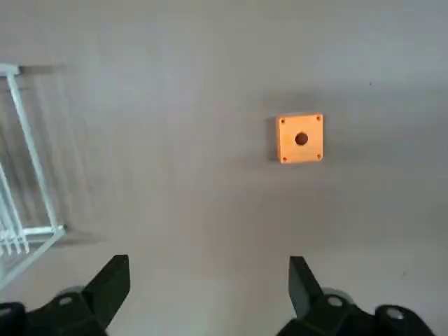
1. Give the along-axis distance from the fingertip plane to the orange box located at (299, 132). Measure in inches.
12.2 in
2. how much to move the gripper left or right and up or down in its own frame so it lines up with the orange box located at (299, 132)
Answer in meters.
0.126 m to the right / 0.078 m up
